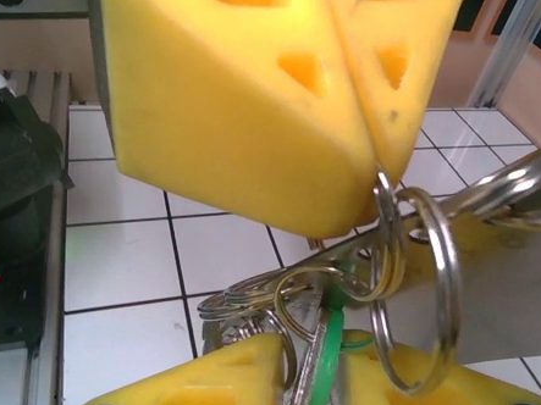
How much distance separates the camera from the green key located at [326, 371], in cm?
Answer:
9.4 centimeters
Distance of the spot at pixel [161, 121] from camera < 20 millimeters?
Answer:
no
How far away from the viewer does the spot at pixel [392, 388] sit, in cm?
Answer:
7.0 centimeters
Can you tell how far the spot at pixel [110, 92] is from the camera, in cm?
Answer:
6.2 centimeters
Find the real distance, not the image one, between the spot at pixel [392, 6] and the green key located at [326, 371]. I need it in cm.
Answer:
6.7 centimeters
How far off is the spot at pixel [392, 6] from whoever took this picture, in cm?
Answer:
5.9 centimeters
